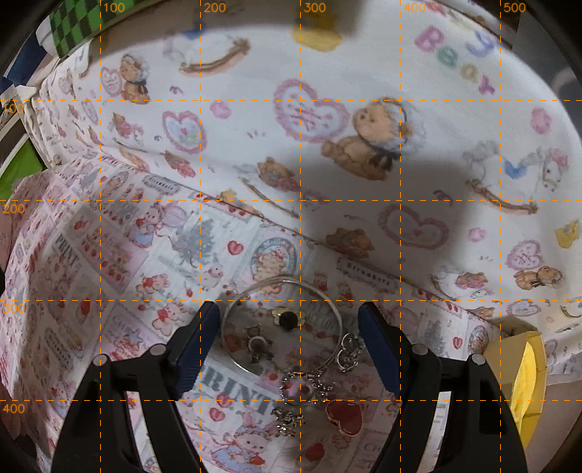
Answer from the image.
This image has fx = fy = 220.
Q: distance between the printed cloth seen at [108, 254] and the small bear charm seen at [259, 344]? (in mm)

126

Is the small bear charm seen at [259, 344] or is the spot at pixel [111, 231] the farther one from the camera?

spot at pixel [111, 231]

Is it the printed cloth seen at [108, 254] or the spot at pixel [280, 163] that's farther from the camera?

printed cloth seen at [108, 254]

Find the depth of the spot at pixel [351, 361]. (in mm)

111

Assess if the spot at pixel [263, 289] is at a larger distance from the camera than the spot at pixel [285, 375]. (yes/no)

yes

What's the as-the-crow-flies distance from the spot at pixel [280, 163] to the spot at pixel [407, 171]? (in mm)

56

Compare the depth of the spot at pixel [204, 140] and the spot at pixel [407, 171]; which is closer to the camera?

spot at pixel [407, 171]

